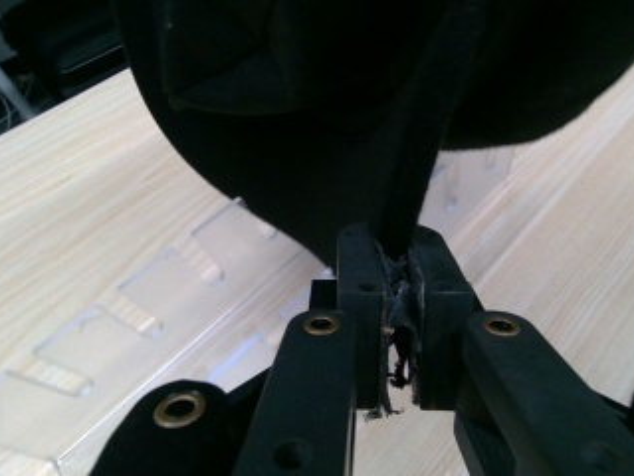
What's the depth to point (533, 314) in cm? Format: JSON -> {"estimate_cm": 22.5}
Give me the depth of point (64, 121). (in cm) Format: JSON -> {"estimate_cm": 41.9}
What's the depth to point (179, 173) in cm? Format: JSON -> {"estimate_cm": 34.8}
